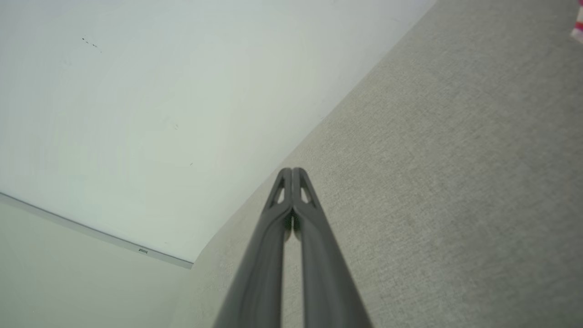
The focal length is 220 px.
Estimate the real-world distance between the surface at column 396, row 277 and the surface at column 419, row 169. Answer in a sentence.
Answer:
It's about 9.0 cm.
what is distance of the surface at column 522, row 53 to the camera
Tell me briefly.
Answer:
Estimated at 16.5 cm.
I need to know which is nearer the camera, the surface at column 60, row 14 or the surface at column 188, row 217. Answer in a sentence.
Answer:
The surface at column 60, row 14 is the nearer one.
